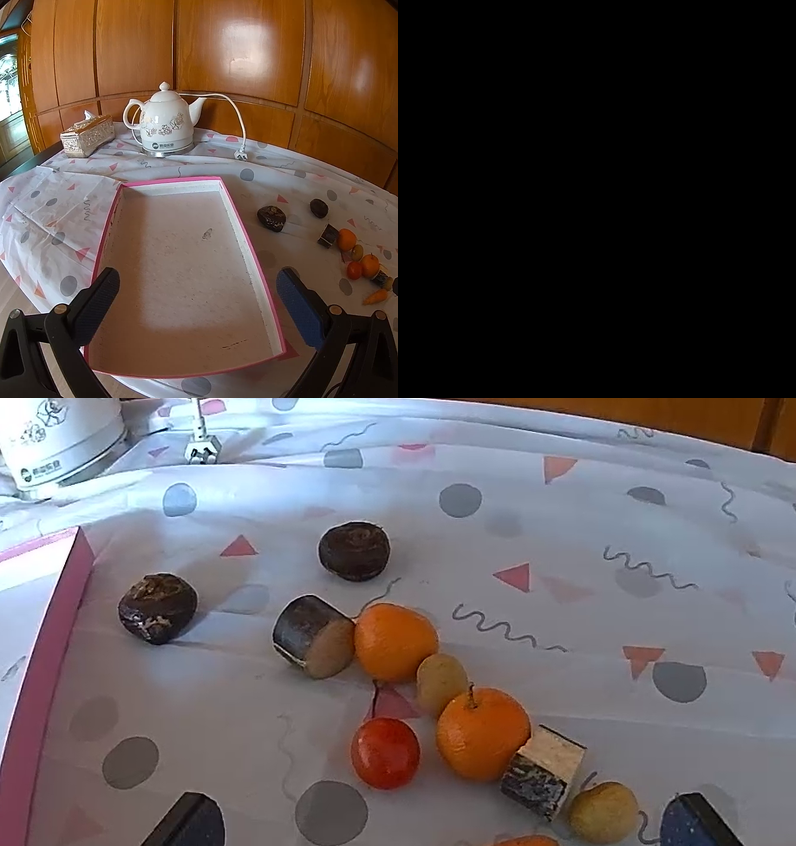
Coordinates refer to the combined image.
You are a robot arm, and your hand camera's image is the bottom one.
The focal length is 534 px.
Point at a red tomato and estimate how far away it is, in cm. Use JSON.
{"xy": [385, 753], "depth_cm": 21.1}
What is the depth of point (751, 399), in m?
0.403
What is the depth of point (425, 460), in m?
0.384
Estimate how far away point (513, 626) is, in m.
0.297
